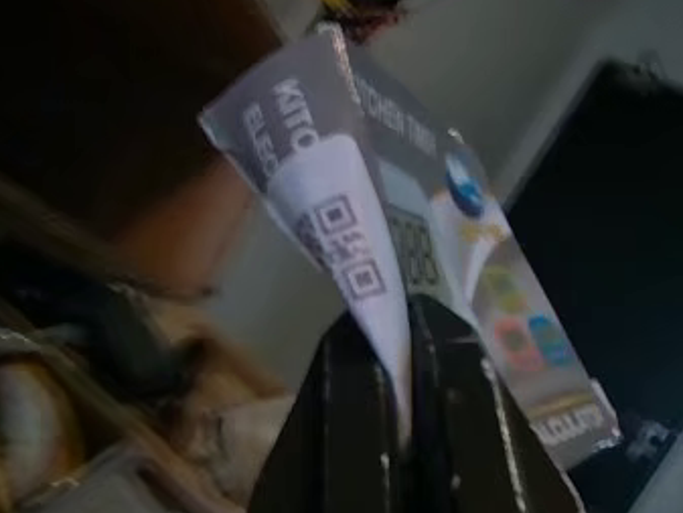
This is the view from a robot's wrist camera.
how far point (x=382, y=489) from point (x=292, y=461)
[1] 1.0 centimeters
[2] 10.7 centimeters
[3] 2.2 centimeters
[4] 4.9 centimeters

1

Is point (x=416, y=418) more in the foreground than point (x=264, y=406)?
[1] No
[2] Yes

2

which of point (x=108, y=408) and point (x=457, y=434) does the camera see from farther away
[1] point (x=457, y=434)
[2] point (x=108, y=408)

2

What's the camera depth reading for point (x=292, y=461)?
[1] 1.0 centimeters
[2] 2.0 centimeters
[3] 4.0 centimeters
[4] 7.9 centimeters

4

Is point (x=382, y=489) or point (x=260, y=149) the nearer one?
[1] point (x=382, y=489)
[2] point (x=260, y=149)

1

What's the straight distance from point (x=457, y=434) over to point (x=416, y=418)? Answer in cm.

0.8 centimeters

What's the as-the-crow-flies distance from point (x=108, y=408) to point (x=260, y=149)?
[1] 33.6 centimeters
[2] 70.7 centimeters

1

